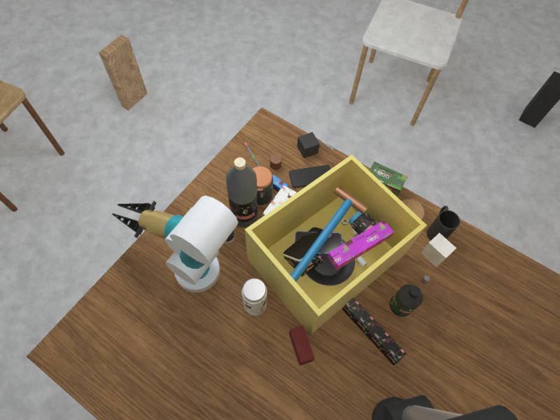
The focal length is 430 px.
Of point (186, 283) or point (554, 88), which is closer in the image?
point (186, 283)

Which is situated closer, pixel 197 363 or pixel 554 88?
pixel 197 363

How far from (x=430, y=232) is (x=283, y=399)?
2.248 ft

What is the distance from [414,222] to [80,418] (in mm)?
1523

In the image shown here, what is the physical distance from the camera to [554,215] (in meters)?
2.237

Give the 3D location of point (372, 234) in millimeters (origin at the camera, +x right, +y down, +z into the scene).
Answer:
(269, 73, 1245)

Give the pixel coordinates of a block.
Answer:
[301,345]

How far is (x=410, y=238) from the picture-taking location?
115.1 centimetres

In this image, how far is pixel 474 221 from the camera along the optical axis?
7.236 ft

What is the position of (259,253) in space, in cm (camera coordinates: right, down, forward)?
(-5.7, 12.0, 117.1)

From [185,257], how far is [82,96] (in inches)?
73.54

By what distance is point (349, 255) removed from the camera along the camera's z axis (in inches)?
47.72

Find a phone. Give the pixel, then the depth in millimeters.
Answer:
(306, 175), 1487 millimeters

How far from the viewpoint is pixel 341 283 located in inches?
50.96

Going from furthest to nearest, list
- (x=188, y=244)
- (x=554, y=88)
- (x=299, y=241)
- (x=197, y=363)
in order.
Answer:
(x=554, y=88) > (x=299, y=241) > (x=197, y=363) > (x=188, y=244)

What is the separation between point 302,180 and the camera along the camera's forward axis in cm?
147.5

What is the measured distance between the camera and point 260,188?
1.341m

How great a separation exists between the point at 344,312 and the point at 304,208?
1.100 ft

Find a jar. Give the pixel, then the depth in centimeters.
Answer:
(254, 297), 113.3 centimeters

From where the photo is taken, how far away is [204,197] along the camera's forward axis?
0.937 m
